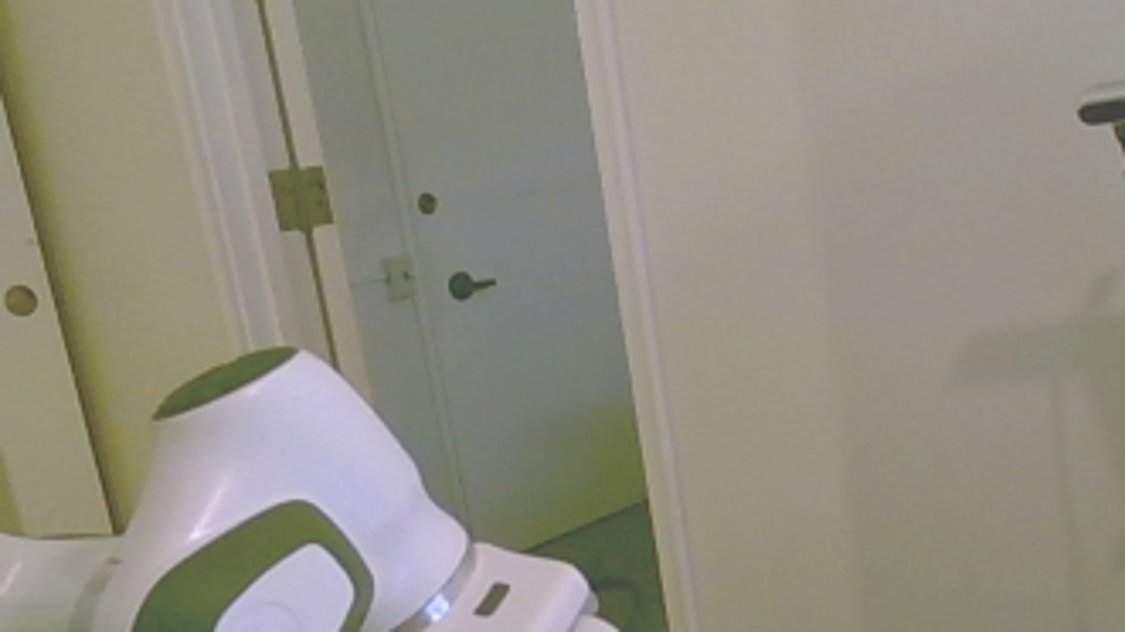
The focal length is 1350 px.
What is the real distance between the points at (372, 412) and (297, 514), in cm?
7.1
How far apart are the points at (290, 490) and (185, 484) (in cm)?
4.1
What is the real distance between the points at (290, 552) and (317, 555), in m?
0.013
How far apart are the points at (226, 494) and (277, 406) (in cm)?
4.3
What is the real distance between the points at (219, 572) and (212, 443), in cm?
6.1
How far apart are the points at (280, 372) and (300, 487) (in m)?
0.050
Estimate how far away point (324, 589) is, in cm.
56.2
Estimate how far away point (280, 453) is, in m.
0.572
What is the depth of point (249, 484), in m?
0.563
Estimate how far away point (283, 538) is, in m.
0.552
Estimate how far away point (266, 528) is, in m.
0.553
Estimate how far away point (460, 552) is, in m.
0.639
